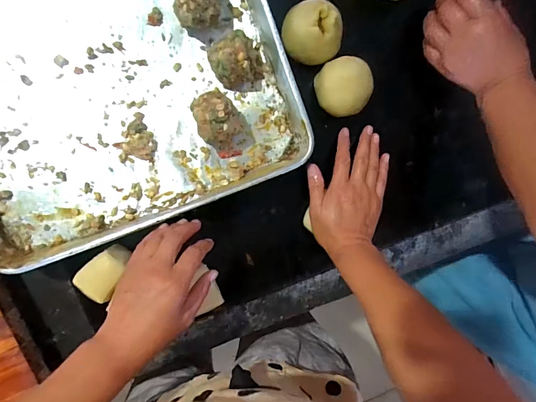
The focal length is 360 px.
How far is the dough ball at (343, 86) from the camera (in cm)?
46.1
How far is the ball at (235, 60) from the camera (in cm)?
43.8
